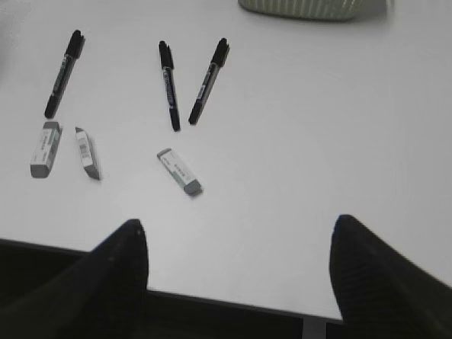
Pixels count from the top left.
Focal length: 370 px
Tell me the sideways offset of the pens relative to the end effector.
A: 7.9 cm to the right B: 7.9 cm to the left
B
how far till the fingertips are even with the pens
A: 33.4 cm B: 54.2 cm
A
